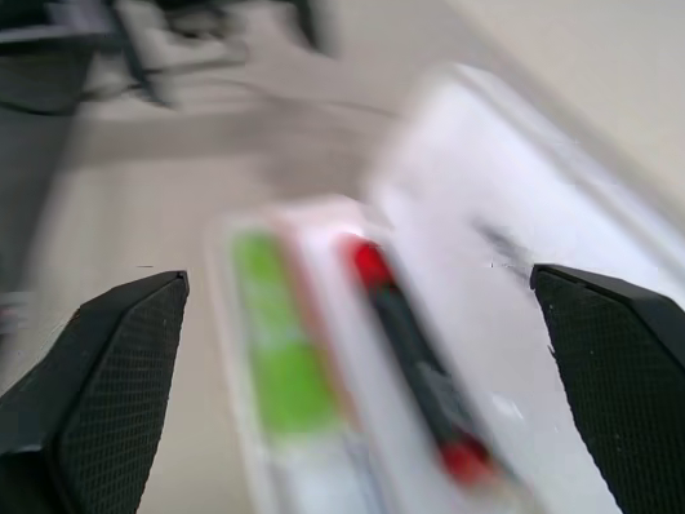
The spot at pixel column 307, row 320 lies at roughly 25.1 centimeters from the camera.
The 3D distance between the spot at pixel column 503, row 100 and the spot at pixel column 641, row 167 comes to 17.9 centimeters.
A string stretched from the spot at pixel column 307, row 320 to the spot at pixel column 265, row 503 would measure 8.6 centimeters.
Seen from the camera, of the spot at pixel column 503, row 100 and the spot at pixel column 641, row 167 the further one is the spot at pixel column 641, row 167.
